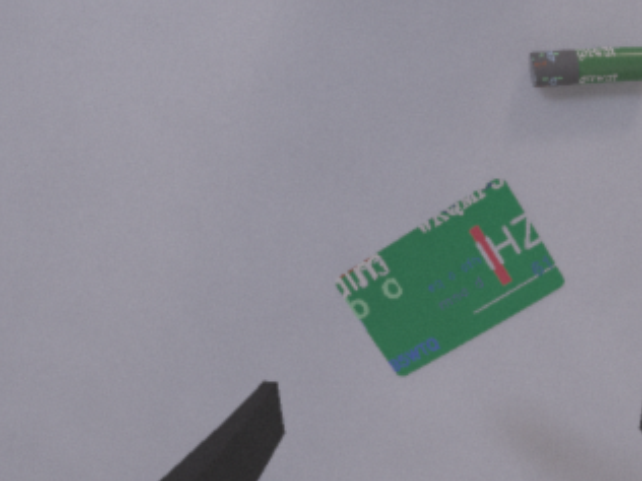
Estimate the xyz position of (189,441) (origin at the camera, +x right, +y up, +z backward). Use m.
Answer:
(-0.080, -0.112, -0.264)

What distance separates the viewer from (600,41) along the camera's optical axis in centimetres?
16.6

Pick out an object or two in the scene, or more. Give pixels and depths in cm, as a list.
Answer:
- card (452,279): 20.1 cm
- battery (592,65): 15.7 cm

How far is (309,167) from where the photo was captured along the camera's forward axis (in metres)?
0.213

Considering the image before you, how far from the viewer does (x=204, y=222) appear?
23.4 cm

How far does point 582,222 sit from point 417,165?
7.2 cm

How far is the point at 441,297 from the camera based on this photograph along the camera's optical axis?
0.203 m

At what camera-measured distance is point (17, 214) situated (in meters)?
0.279

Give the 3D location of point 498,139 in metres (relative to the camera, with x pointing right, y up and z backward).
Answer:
(0.070, 0.042, -0.186)

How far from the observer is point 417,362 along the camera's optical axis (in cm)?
21.2

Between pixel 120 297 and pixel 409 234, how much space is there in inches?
6.39

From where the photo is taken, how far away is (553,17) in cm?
17.0

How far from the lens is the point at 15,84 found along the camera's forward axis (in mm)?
266
